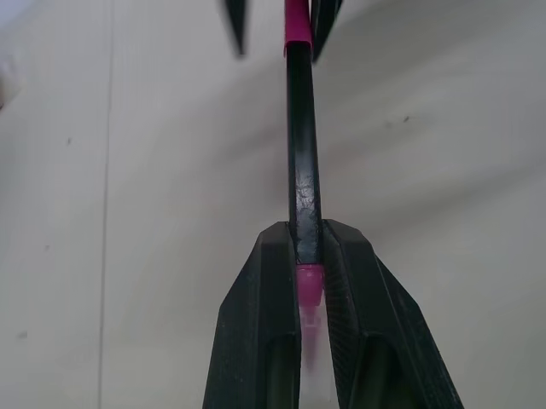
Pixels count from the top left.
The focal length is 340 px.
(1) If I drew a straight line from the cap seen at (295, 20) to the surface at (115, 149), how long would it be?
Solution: 23.9 cm
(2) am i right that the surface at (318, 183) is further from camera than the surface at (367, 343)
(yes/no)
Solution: yes
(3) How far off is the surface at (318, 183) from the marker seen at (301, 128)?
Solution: 1.9 cm
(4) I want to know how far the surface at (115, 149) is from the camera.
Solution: 30.2 cm
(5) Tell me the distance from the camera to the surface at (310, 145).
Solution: 10.2 cm
